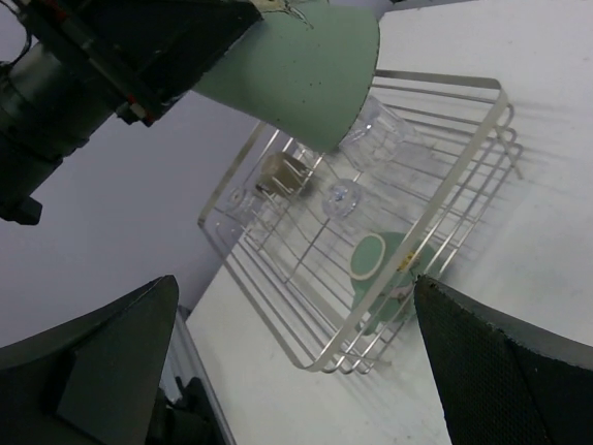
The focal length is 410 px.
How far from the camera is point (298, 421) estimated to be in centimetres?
47.0

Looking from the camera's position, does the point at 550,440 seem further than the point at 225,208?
No

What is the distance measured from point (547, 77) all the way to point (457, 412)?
17.32 inches

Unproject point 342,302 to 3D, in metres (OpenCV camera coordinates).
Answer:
(0.055, 0.095, 0.487)

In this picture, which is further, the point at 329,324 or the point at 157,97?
the point at 329,324

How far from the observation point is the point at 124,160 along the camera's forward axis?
68.0cm

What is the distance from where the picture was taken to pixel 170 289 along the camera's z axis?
14.1 cm

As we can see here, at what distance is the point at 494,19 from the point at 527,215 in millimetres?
299

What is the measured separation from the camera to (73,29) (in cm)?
20.2

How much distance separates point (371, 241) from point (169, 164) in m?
0.445

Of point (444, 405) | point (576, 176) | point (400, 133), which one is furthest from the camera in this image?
point (400, 133)

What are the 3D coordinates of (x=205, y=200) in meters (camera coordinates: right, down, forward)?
(-0.173, -0.041, 0.771)

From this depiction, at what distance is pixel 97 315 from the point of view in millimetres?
102

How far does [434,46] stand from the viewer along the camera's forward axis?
23.11 inches

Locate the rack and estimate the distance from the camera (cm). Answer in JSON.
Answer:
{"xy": [444, 195], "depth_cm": 33.9}

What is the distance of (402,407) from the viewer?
38.6cm

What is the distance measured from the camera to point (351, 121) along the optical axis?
25.8cm
